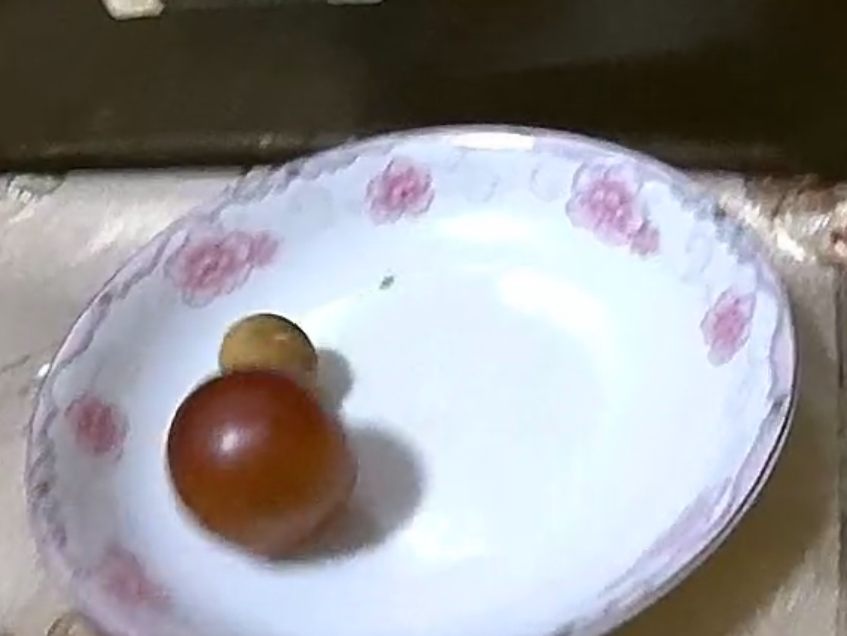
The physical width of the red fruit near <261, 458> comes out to 4.2 cm.
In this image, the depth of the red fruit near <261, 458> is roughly 23.6 cm.
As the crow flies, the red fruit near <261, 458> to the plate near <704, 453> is 9.6 cm.
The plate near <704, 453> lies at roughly 23.4 cm from the camera.
